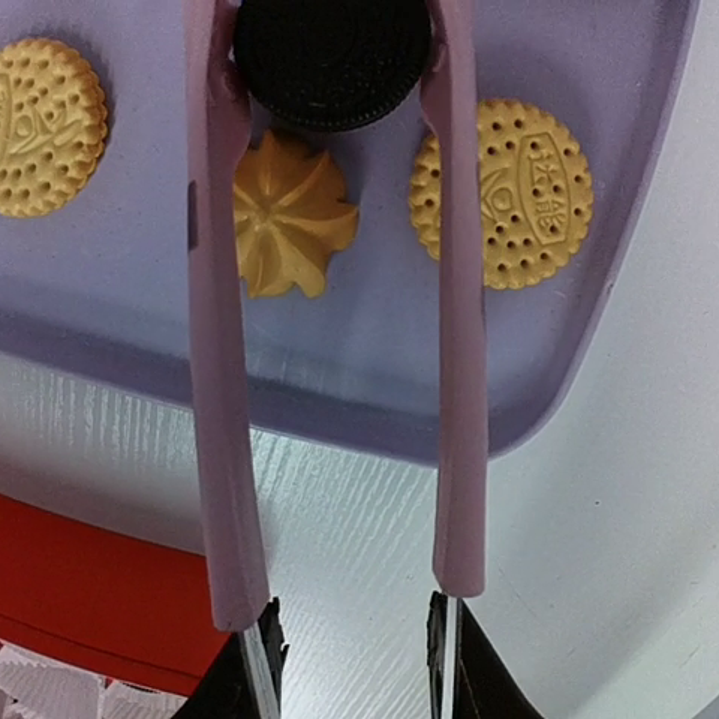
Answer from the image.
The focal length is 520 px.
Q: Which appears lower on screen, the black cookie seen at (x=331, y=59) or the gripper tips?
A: the gripper tips
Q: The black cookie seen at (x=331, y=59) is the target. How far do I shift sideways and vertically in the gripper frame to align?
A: 4mm left and 103mm up
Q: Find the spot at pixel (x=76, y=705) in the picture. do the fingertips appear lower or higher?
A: higher
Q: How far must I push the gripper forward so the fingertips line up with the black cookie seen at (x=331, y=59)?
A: 58mm
